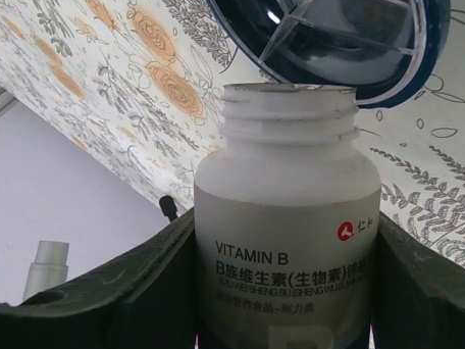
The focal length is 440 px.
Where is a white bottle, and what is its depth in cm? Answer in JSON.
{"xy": [289, 183], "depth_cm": 9.9}
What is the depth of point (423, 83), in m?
0.119
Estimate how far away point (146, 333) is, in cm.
8.1
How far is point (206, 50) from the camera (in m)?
0.193
